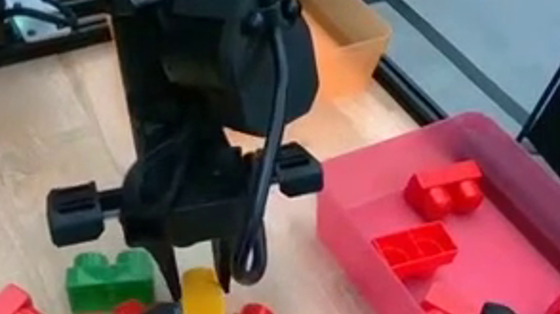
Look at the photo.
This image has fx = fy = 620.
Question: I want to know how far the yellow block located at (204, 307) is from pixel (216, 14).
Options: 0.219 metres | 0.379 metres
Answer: 0.219 metres

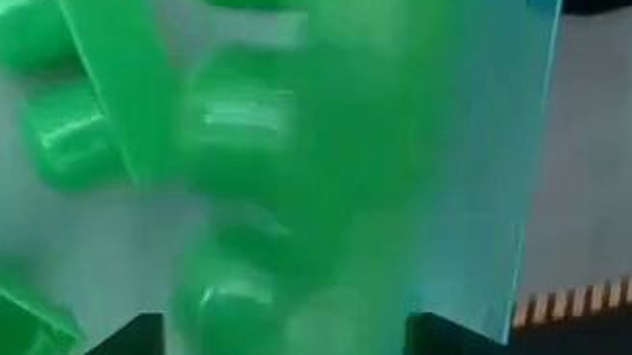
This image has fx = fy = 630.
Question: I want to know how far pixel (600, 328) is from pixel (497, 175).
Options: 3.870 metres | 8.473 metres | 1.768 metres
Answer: 1.768 metres

